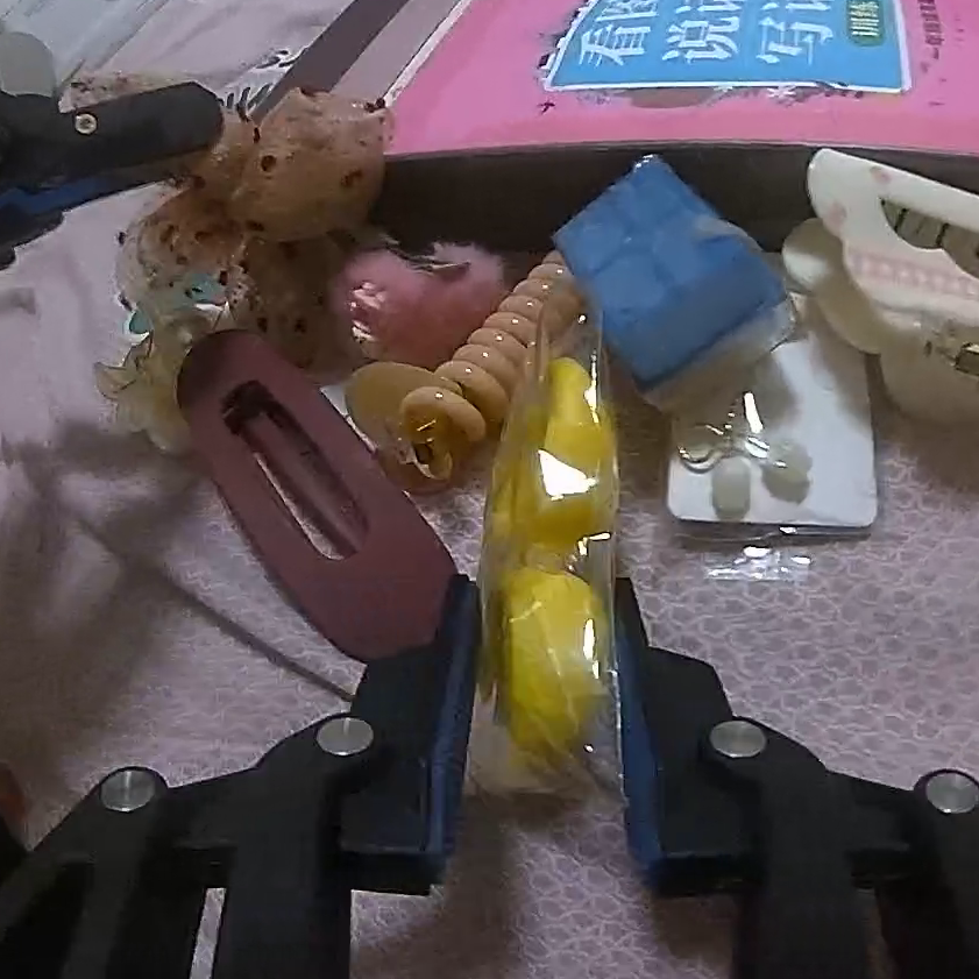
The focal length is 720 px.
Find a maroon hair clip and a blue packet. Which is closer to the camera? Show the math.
Maroon hair clip: pixel (313, 475), depth ≈ 15.5 cm
Blue packet: pixel (669, 277), depth ≈ 12.1 cm
Compare the depths: 12.1 < 15.5
Answer: blue packet
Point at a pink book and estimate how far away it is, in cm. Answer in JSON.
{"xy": [778, 54], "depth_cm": 20.2}
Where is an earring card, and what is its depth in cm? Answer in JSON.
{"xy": [775, 427], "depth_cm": 13.2}
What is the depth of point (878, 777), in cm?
9.5
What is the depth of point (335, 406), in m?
0.175
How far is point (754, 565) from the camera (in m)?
0.125
